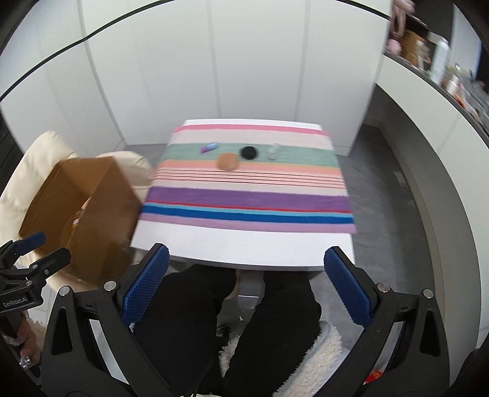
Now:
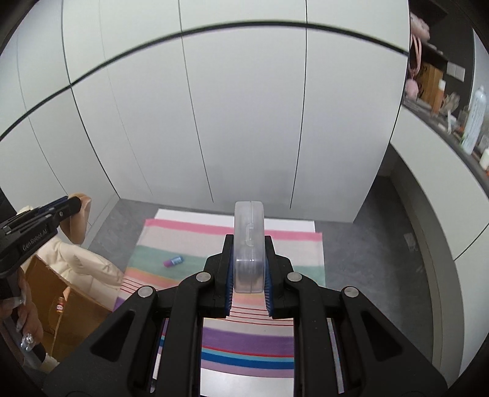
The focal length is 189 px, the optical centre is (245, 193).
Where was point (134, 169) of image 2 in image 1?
[146, 110]
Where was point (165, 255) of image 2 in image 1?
[199, 146]
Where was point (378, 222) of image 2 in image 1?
[369, 158]
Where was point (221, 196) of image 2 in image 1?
hidden
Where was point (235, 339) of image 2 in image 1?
[274, 197]
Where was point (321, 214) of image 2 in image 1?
hidden
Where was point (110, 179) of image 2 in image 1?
[119, 125]
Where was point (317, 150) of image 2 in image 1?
[315, 84]
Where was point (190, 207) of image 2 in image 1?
hidden
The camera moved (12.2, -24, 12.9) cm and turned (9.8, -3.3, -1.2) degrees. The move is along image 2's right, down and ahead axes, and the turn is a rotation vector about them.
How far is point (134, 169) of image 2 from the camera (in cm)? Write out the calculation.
In image 1: (146, 110)
Lens distortion: too large to triangulate
Depth ≈ 107.9 cm
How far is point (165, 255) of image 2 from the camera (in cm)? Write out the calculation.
In image 1: (199, 146)
Lens distortion: too large to triangulate
Depth ≈ 50.2 cm
